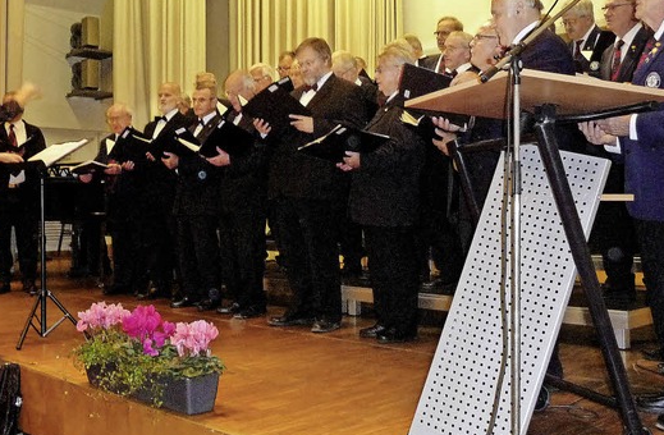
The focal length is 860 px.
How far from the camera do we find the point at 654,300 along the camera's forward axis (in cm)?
261

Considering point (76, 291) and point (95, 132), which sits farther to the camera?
point (95, 132)

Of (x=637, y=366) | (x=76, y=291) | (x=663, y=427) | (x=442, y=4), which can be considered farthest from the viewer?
(x=442, y=4)

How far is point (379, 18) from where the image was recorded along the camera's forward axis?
8.06 m

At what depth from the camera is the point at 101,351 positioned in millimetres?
3044

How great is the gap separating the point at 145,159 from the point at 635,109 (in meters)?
4.04

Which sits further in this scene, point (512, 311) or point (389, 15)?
point (389, 15)

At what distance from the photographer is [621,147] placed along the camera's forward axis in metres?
2.61

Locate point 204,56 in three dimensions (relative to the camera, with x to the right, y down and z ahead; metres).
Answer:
(-1.30, -1.63, 8.71)

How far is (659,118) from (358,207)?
1.88 m

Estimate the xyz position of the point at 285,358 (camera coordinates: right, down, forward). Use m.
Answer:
(-0.20, 0.60, 3.69)

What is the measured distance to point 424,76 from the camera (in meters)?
3.27

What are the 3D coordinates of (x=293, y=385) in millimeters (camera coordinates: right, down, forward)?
(-142, 623, 3199)

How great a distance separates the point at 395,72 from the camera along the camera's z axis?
399 centimetres

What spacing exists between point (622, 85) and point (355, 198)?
2.18m

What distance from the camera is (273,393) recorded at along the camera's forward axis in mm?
3088

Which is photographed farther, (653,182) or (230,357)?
(230,357)

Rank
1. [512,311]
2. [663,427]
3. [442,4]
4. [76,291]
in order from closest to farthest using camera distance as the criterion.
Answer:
[512,311]
[663,427]
[76,291]
[442,4]

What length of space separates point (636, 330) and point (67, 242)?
21.0 ft

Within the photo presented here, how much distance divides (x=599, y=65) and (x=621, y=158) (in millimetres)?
1454

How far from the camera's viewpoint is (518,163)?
2012 mm

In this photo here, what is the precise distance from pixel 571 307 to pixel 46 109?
254 inches

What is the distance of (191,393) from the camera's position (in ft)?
9.11
